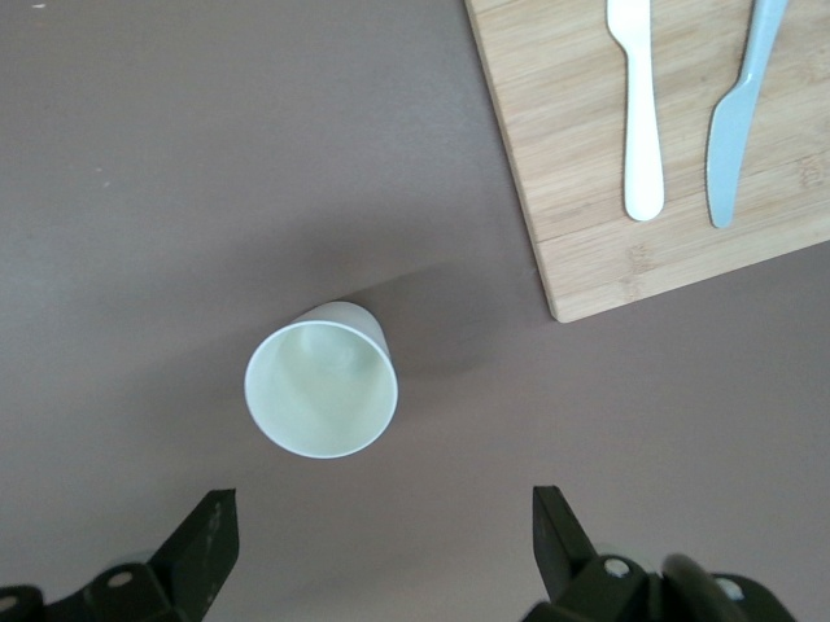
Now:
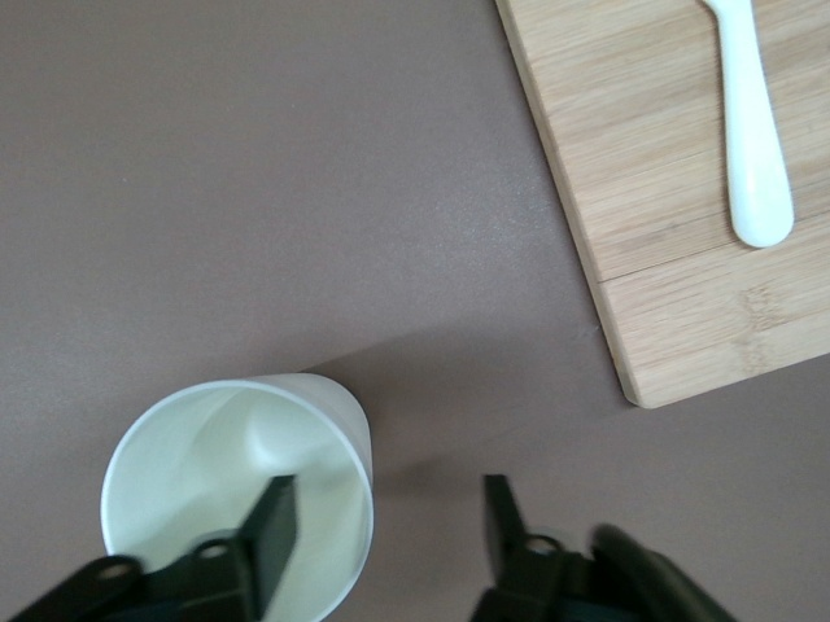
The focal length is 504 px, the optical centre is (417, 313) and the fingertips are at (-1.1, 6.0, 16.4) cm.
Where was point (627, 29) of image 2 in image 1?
[565, 61]
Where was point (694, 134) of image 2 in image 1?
[606, 140]
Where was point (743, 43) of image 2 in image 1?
[642, 75]
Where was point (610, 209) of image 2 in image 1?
[546, 193]
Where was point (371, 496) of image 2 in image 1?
[395, 379]
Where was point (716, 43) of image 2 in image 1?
[625, 74]
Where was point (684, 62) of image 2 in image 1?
[603, 88]
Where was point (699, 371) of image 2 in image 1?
[597, 299]
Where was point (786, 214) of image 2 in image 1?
[659, 198]
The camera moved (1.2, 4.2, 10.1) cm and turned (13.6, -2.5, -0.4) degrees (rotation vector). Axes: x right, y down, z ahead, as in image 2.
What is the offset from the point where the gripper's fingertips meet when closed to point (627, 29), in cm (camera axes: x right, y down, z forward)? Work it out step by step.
In image 1: (565, 61)
Lens distortion: small
Without the rotation = (565, 61) rotated by (-13.6, 2.5, 0.4) degrees = (577, 196)
Shift in y = 196 - 29 = 167 px
Pixels from centre = 196 - 313 = -117 px
Depth = (focal length × move down - pixels from centre × move ahead) / shift = (504 × 4.2 - (-117) × 10.1) / 167 = (2116.8 - (-1181.7)) / 167 = 3298.5 / 167 = 19.8 cm
Right of the camera ≈ 8.3 cm
Down from the camera ≈ -11.3 cm
Offset = (right, down, depth) - fingertips = (8.3, -11.3, 19.8) - (-1.1, 6.0, 16.4) = (9.4, -17.3, 3.4) cm
Between the fingers? no
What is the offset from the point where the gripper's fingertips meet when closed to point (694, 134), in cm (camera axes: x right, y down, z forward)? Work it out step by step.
In image 1: (606, 140)
Lens distortion: small
Without the rotation = (606, 140) rotated by (-13.6, 2.5, 0.4) degrees = (622, 265)
Shift in y = 265 - 134 = 131 px
Pixels from centre = 265 - 313 = -48 px
Depth = (focal length × move down - pixels from centre × move ahead) / shift = (504 × 4.2 - (-48) × 10.1) / 131 = (2116.8 - (-484.8)) / 131 = 2601.6 / 131 = 19.9 cm
Right of the camera = (x - centre x) × depth / focal length = (694 - 417) × 19.9 / 504 = 10.9 cm
Down from the camera = (y - centre y) × depth / focal length = (134 - 313) × 19.9 / 504 = -7.1 cm
Offset = (right, down, depth) - fingertips = (10.9, -7.1, 19.9) - (-1.1, 6.0, 16.4) = (12.0, -13.1, 3.5) cm
Between the fingers? no
